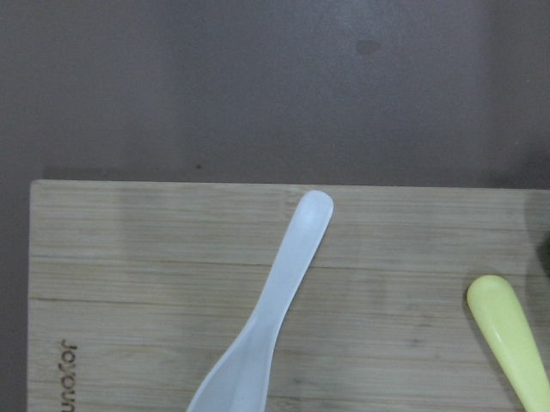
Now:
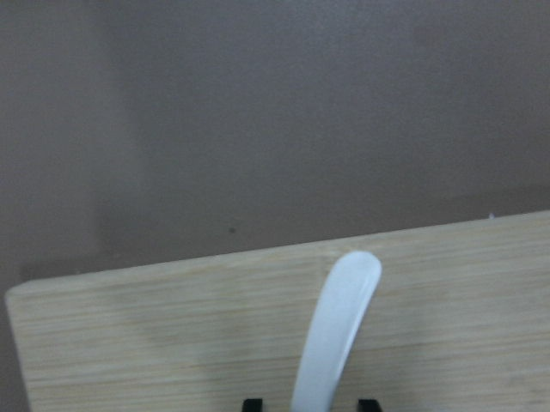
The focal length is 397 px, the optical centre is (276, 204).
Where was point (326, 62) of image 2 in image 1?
[292, 52]
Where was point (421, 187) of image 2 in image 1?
[346, 155]
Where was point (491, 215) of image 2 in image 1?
[393, 185]
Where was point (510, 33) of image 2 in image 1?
[425, 55]
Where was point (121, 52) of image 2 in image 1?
[139, 17]
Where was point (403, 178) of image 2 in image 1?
[334, 147]
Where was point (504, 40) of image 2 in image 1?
[420, 59]
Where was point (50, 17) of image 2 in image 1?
out of view
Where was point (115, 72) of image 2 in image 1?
[132, 31]
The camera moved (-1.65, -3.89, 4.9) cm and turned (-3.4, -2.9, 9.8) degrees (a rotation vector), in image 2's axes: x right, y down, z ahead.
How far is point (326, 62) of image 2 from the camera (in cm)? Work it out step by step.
In image 1: (292, 52)
Lens distortion: small
Corrected for the turn = (292, 52) rotated by (3.4, 2.9, -9.8) degrees = (284, 22)
Shift in x = 284 − 326 = -42 px
Pixels from centre = 284 − 276 = 8 px
Depth = (focal length × move right − pixels from centre × move ahead) / shift = (397 × (-1.65) − 8 × 4.9) / (-42) = (-655.05 − 39.2) / (-42) = -694.25 / (-42) = 16.5 cm
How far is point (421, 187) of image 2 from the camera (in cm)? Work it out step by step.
In image 1: (346, 155)
Lens distortion: small
Corrected for the turn = (346, 155) rotated by (3.4, 2.9, -9.8) degrees = (356, 117)
Shift in y = 117 − 187 = -70 px
Pixels from centre = 117 − 204 = -87 px
Depth = (focal length × move down − pixels from centre × move ahead) / shift = (397 × (-3.89) − (-87) × 4.9) / (-70) = (-1544.33 − (-426.3)) / (-70) = -1118.03 / (-70) = 16.0 cm
